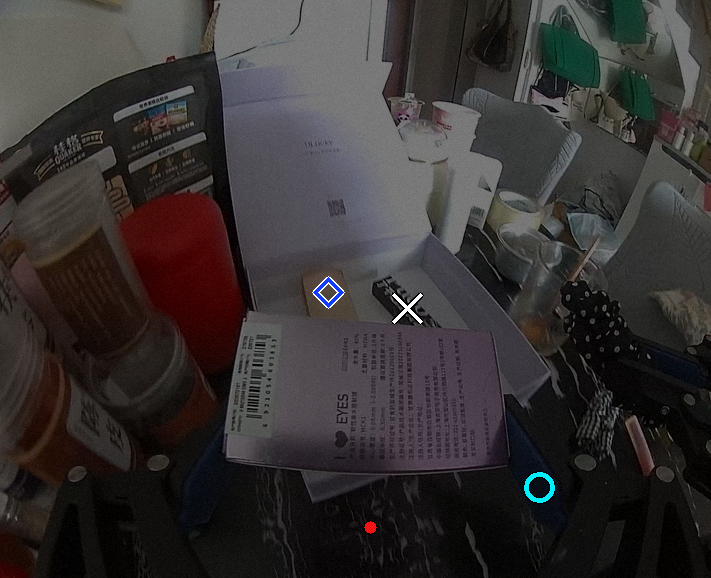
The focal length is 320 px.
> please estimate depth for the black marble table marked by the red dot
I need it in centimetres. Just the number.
19.4
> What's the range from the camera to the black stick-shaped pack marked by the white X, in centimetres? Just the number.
33.4
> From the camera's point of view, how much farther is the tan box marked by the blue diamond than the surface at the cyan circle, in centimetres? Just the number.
25.4
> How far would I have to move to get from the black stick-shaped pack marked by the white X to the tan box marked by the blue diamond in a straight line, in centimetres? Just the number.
8.4
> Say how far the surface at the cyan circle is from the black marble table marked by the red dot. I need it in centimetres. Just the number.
18.6
